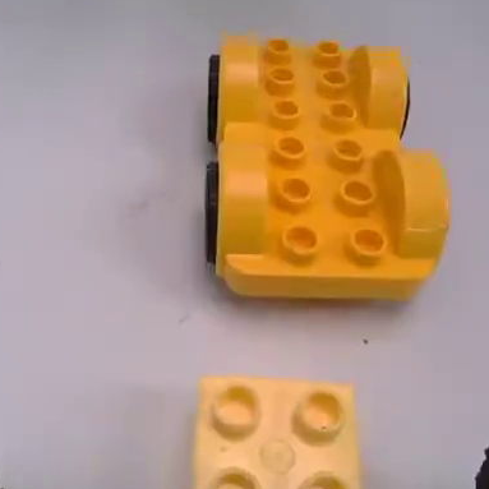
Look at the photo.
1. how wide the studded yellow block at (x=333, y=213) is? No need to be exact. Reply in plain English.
The estimated width of the studded yellow block at (x=333, y=213) is 6 cm.
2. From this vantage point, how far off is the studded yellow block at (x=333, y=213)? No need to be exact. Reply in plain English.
The studded yellow block at (x=333, y=213) sits 13 cm from the camera.
